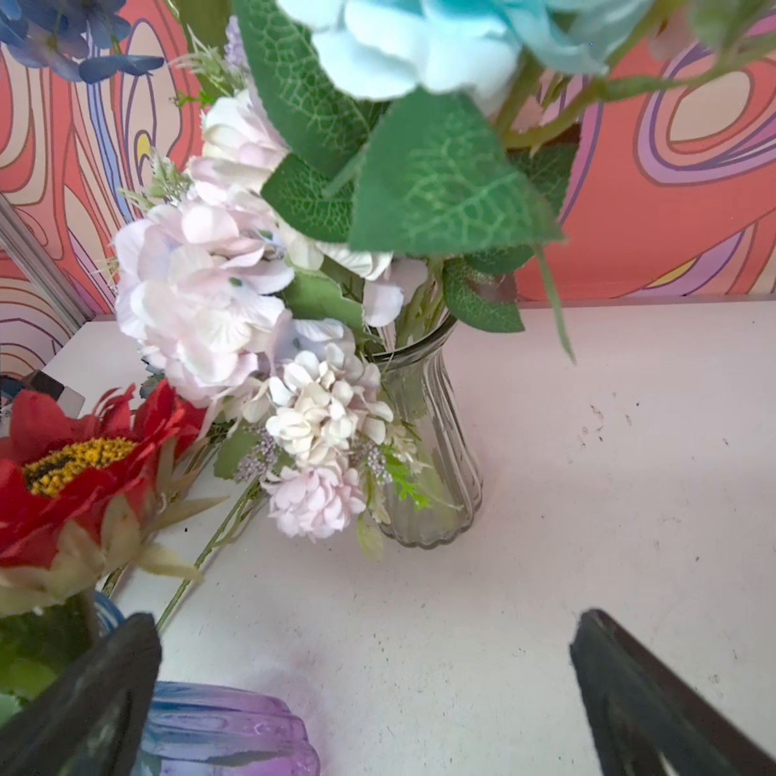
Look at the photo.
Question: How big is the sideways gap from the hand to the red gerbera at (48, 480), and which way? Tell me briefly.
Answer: 8.8 cm left, approximately.

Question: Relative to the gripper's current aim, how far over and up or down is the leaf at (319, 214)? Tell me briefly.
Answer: Approximately 1.2 cm left and 7.2 cm up.

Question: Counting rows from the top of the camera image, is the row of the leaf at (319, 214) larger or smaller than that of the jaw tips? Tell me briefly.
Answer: The row number is smaller for the leaf at (319, 214).

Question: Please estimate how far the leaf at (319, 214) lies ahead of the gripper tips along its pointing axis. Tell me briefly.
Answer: Roughly 8.1 cm.

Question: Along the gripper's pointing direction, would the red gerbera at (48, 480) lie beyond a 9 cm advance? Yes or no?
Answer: No

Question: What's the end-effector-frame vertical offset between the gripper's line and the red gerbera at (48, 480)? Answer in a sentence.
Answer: Shift 1.0 cm up to line up.

